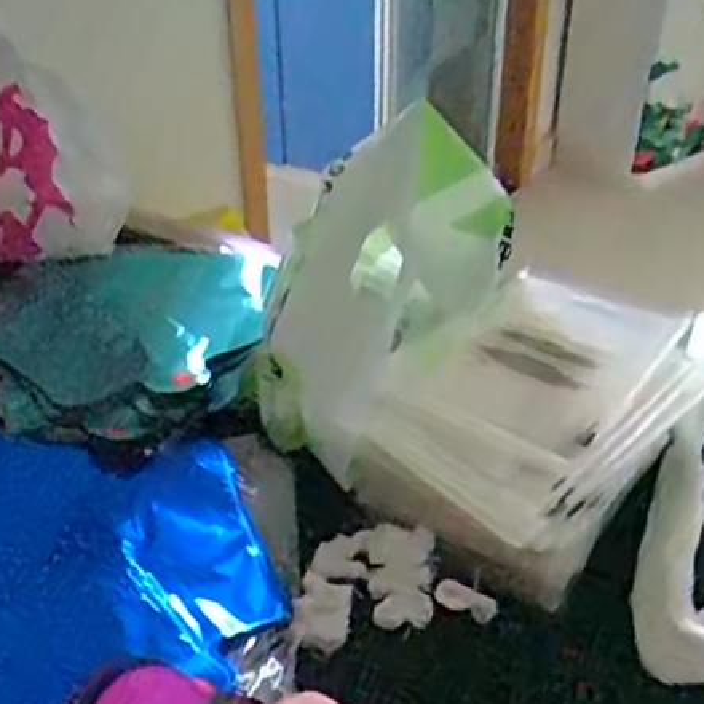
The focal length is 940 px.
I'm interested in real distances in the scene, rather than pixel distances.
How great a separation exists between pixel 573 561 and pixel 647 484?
0.069m

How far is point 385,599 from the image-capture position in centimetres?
53.5

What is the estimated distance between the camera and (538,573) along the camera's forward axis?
1.724ft

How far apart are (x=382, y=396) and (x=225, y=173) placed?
122.5cm

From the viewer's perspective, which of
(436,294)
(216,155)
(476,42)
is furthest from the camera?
(476,42)

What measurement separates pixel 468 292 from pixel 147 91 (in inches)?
42.75

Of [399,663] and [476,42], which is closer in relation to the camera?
[399,663]

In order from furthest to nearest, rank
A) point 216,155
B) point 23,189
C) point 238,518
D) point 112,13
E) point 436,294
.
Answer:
point 216,155
point 112,13
point 23,189
point 436,294
point 238,518

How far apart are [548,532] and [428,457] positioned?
7.7cm

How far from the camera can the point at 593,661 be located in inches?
20.39

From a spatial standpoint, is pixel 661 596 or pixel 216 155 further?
pixel 216 155

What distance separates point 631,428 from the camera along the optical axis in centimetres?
57.9

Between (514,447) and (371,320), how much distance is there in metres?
0.155

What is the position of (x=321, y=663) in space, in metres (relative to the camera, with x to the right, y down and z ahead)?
(-0.016, 0.168, 0.506)

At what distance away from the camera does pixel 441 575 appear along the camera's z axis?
538 millimetres

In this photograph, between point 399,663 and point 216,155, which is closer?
point 399,663

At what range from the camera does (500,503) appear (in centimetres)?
51.7

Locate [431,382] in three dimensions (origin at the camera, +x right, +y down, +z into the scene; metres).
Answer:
(0.051, 0.020, 0.611)

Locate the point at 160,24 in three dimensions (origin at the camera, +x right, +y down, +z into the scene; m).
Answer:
(-0.309, -0.529, 1.512)

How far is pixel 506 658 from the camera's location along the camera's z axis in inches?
20.64

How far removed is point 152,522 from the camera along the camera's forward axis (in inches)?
22.48

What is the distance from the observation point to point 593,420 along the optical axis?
0.582 meters

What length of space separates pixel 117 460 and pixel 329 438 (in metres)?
0.148
